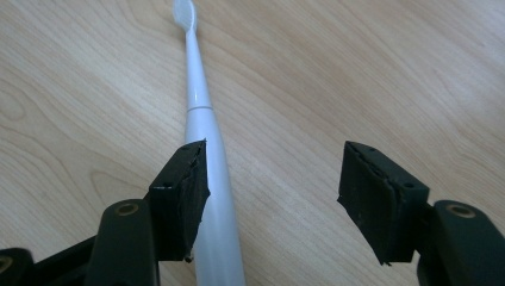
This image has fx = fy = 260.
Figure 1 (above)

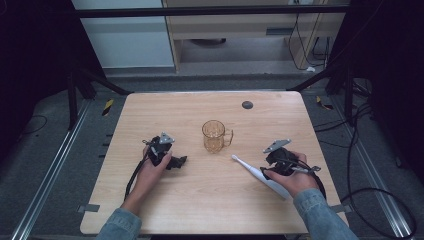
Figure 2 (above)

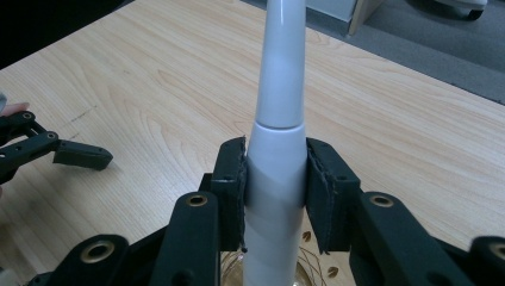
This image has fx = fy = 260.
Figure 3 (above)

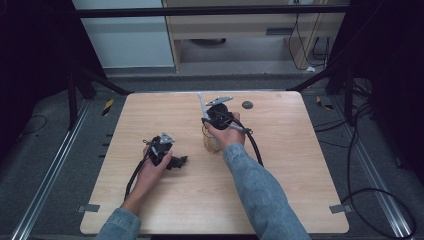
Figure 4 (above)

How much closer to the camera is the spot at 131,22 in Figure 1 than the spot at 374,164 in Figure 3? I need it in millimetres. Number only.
55

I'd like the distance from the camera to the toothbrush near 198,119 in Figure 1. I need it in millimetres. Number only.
150

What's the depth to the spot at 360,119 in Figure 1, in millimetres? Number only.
189

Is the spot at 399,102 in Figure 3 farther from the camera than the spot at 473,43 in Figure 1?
Yep.

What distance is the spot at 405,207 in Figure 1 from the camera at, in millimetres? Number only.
68

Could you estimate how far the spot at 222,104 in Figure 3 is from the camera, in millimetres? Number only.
276

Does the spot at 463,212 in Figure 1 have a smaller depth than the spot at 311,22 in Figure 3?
Yep.

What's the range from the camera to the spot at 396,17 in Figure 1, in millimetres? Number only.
219

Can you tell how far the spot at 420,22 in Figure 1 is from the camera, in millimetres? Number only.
221

